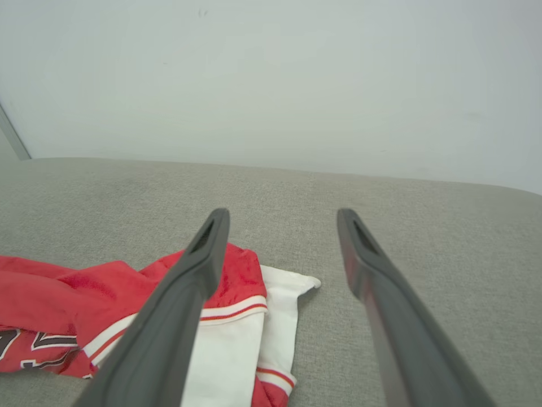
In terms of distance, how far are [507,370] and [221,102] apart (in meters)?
0.627

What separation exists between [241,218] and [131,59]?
499 mm

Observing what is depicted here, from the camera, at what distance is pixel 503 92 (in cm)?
49.6

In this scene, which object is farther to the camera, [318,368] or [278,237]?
[278,237]

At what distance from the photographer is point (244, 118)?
632 millimetres

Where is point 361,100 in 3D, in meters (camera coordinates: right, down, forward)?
(0.185, -0.212, 0.557)

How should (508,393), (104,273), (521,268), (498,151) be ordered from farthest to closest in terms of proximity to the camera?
(498,151)
(521,268)
(104,273)
(508,393)

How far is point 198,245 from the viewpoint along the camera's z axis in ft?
0.296

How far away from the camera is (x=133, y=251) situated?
0.330 meters

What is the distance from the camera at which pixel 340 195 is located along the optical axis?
1.365 feet

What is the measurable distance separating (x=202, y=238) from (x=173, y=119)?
65.4cm

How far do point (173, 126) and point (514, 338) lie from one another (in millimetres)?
712

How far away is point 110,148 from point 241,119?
1.308 feet

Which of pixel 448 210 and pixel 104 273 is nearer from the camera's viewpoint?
pixel 104 273

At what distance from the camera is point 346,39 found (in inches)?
19.85

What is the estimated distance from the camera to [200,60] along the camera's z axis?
0.583 meters

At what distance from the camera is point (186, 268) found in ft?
0.264

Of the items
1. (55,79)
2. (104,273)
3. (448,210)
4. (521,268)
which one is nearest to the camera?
(104,273)

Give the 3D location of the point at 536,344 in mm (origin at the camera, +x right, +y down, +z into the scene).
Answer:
(230, 122, 222)

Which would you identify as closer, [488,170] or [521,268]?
[521,268]

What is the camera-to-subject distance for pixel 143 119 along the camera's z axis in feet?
2.266

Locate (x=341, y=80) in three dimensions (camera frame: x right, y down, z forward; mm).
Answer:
(142, -247, 544)

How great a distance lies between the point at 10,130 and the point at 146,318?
1064 mm
